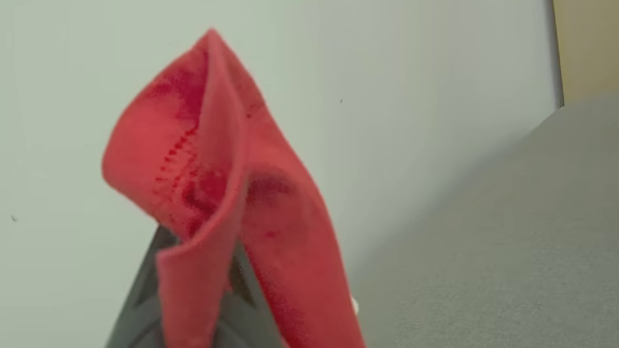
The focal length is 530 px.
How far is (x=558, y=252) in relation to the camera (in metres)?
0.68

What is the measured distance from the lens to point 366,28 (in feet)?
3.15

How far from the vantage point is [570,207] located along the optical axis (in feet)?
2.57

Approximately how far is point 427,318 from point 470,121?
0.73m

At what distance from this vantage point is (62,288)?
54.0 centimetres

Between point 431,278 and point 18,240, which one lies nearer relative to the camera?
point 18,240

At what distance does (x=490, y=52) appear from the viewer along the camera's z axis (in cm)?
132.4

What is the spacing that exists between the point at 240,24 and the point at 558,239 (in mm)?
495

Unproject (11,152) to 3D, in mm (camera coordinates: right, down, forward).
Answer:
(-310, -25, 497)

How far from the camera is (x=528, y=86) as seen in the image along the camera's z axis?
147.9cm

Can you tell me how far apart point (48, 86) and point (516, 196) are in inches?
26.96

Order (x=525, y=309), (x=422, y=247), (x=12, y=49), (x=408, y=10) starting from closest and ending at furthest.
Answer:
(x=12, y=49) → (x=525, y=309) → (x=422, y=247) → (x=408, y=10)

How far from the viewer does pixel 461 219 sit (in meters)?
0.83

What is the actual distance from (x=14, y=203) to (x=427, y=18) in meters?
0.87

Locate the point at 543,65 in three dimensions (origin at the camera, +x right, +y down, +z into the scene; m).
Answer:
(0.604, -0.284, 1.548)

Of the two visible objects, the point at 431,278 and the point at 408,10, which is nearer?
the point at 431,278

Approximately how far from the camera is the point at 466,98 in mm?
1239

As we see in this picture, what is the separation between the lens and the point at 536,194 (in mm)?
848

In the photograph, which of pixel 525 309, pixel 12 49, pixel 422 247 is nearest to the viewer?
pixel 12 49

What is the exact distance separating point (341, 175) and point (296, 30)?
250 mm

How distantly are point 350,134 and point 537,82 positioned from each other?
31.58 inches

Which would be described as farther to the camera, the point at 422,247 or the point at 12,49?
the point at 422,247

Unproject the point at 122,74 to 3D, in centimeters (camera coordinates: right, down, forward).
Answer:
(-22.1, -12.1, 60.0)
